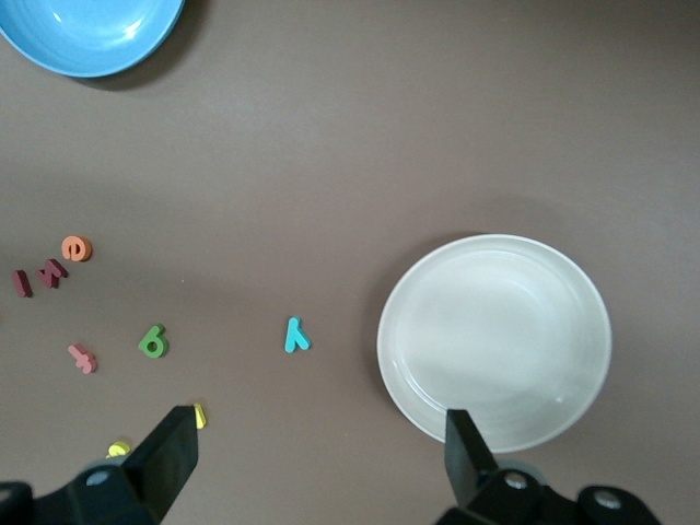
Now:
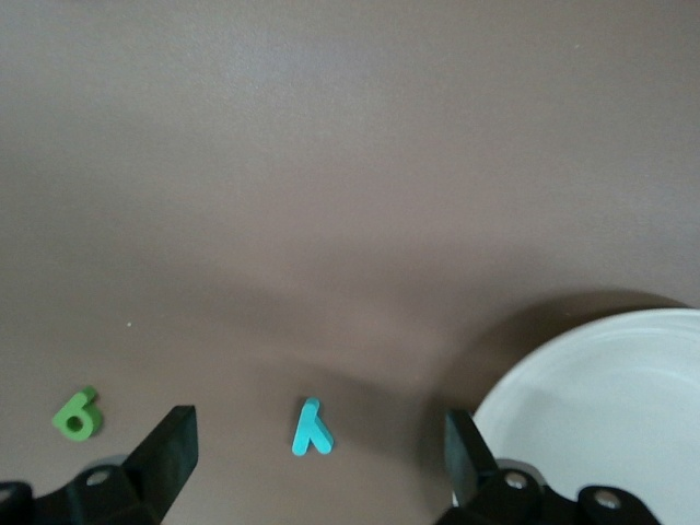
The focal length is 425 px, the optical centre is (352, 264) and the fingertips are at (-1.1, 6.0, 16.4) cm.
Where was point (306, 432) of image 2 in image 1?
[293, 337]
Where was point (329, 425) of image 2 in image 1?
[306, 331]
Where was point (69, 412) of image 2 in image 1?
[148, 339]
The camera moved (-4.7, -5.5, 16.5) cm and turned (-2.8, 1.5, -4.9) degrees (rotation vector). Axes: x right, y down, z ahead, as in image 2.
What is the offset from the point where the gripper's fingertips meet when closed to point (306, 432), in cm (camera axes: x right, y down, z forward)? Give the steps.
Match in image 1: (293, 337)
Lens distortion: small
With the camera's turn undone = (293, 337) rotated by (2.8, -1.5, 4.9) degrees = (277, 310)
Shift in y = 310 - 432 = -122 px
Pixels from centre = 310 - 264 = 46 px
Depth = (focal length * move down - pixels from centre * move ahead) / shift = (425 * (-5.5) - 46 * 16.5) / (-122) = (-2337.5 - 759) / (-122) = -3096.5 / (-122) = 25.4 cm
Right of the camera = (x - centre x) * depth / focal length = (306 - 352) * 25.4 / 425 = -2.7 cm
Down from the camera = (y - centre y) * depth / focal length = (432 - 264) * 25.4 / 425 = 10.0 cm
Offset = (right, down, depth) - fingertips = (-2.7, 10.0, 25.4) - (-1.1, 6.0, 16.4) = (-1.6, 4.0, 9.0) cm
Between the fingers? no
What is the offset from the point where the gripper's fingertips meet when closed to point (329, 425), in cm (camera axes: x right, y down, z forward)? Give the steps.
Match in image 1: (306, 331)
Lens distortion: small
With the camera's turn undone = (306, 331) rotated by (2.8, -1.5, 4.9) degrees = (290, 305)
Shift in y = 305 - 425 = -120 px
Pixels from centre = 305 - 264 = 41 px
Depth = (focal length * move down - pixels from centre * move ahead) / shift = (425 * (-5.5) - 41 * 16.5) / (-120) = (-2337.5 - 676.5) / (-120) = -3014 / (-120) = 25.1 cm
Right of the camera = (x - centre x) * depth / focal length = (329 - 352) * 25.1 / 425 = -1.4 cm
Down from the camera = (y - centre y) * depth / focal length = (425 - 264) * 25.1 / 425 = 9.5 cm
Offset = (right, down, depth) - fingertips = (-1.4, 9.5, 25.1) - (-1.1, 6.0, 16.4) = (-0.3, 3.5, 8.7) cm
Between the fingers? no
